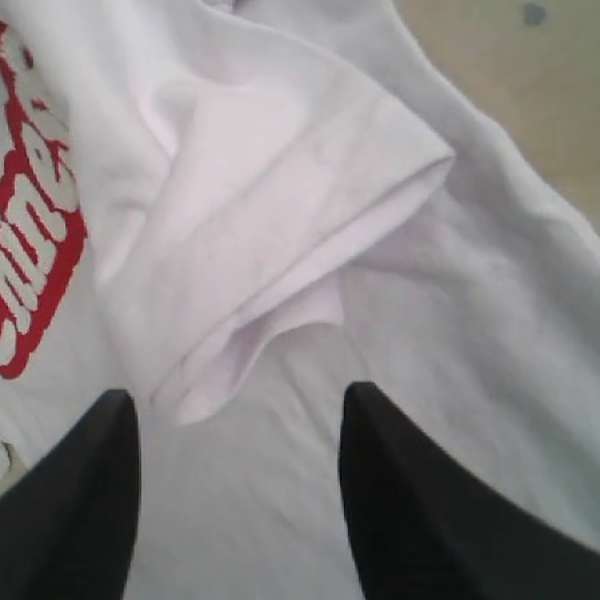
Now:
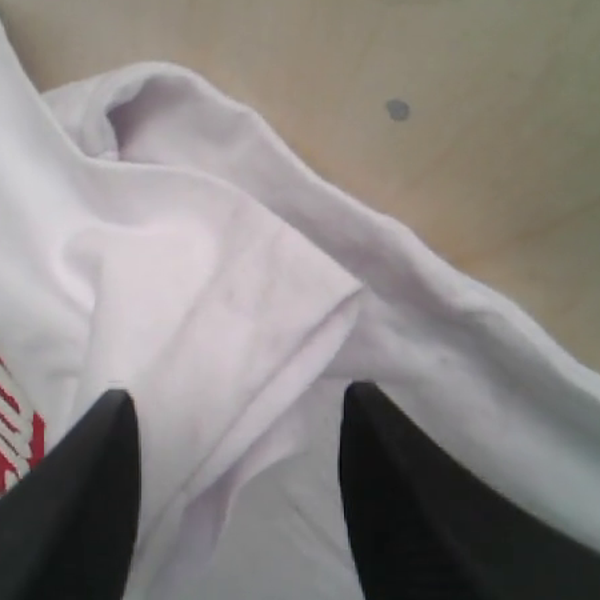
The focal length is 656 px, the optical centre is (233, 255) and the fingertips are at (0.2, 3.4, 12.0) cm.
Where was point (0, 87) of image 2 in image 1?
out of view
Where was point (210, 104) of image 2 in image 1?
out of view
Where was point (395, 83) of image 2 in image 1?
out of view
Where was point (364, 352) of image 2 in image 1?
[421, 248]
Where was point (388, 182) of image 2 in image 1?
[501, 85]
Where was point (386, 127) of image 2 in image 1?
[516, 29]
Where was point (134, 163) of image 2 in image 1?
[247, 20]
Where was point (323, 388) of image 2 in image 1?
[365, 279]
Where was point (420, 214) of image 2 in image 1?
[523, 122]
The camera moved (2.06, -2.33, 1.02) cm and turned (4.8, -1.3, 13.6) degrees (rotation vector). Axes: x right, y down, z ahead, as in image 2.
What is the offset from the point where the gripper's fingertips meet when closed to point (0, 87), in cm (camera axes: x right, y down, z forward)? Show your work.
Match in image 1: out of view, so can't triangulate
Depth: about 19.1 cm
Right of the camera = (x - centre x) * depth / focal length = (0 - 233) * 19.1 / 656 = -6.8 cm
Down from the camera = (y - centre y) * depth / focal length = (87 - 255) * 19.1 / 656 = -4.9 cm
Offset = (right, down, depth) - fingertips = (-6.8, -4.9, 19.1) - (0.2, 3.4, 12.0) = (-7.0, -8.3, 7.1) cm
Would closing now pinch that exact spot? no
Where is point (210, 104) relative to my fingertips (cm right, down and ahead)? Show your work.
Match in image 1: out of view, so can't triangulate
Depth: about 15.9 cm
Right of the camera = (x - centre x) * depth / focal length = (210 - 233) * 15.9 / 656 = -0.6 cm
Down from the camera = (y - centre y) * depth / focal length = (104 - 255) * 15.9 / 656 = -3.7 cm
Offset = (right, down, depth) - fingertips = (-0.6, -3.7, 15.9) - (0.2, 3.4, 12.0) = (-0.8, -7.1, 3.9) cm
Would closing now pinch that exact spot? no
